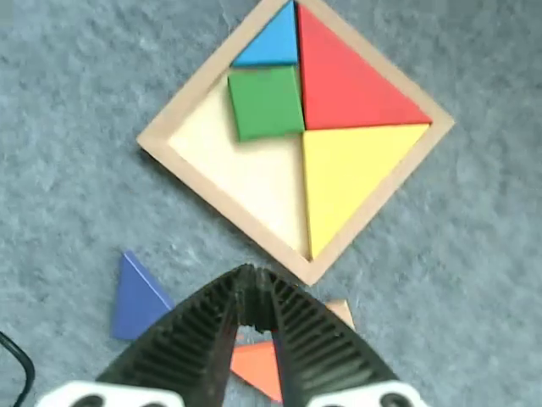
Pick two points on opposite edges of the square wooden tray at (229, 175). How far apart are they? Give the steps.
Real size ≈ 11.8 cm
Opposite edges: (210, 55), (382, 205)
Apparent size = √((382 - 210)² + (205 - 55)²) = 228 px
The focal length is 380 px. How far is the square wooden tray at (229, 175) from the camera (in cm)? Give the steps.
Distance from the camera = focal length × real size / apparent size = 380 × 11.8 / 228 = 19.7 cm
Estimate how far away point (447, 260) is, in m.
0.21
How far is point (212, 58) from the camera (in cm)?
19.6
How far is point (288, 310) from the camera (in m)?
0.10
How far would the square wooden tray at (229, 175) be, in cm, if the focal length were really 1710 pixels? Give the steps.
Distance from the camera = focal length × real size / apparent size = 1710 × 11.8 / 228 = 88.5 cm
